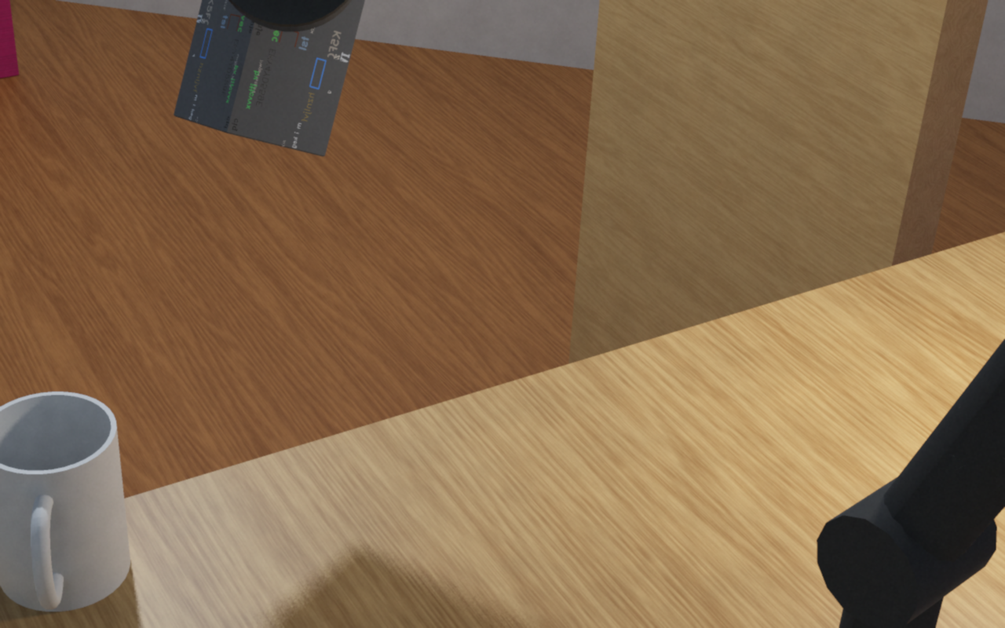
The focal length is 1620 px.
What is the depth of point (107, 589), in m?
0.94
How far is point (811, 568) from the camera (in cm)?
99.0
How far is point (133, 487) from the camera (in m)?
2.47
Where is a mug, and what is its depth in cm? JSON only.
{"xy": [60, 502], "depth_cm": 88.7}
